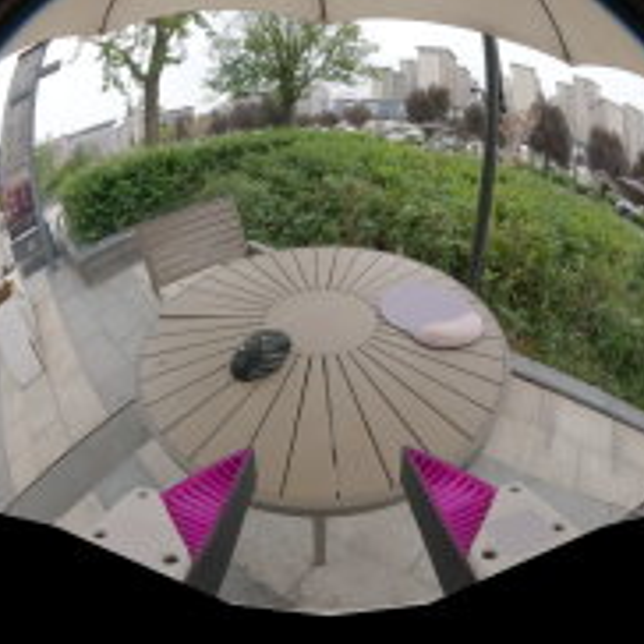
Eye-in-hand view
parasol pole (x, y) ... (486, 161)
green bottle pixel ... can't see any green bottle
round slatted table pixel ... (341, 401)
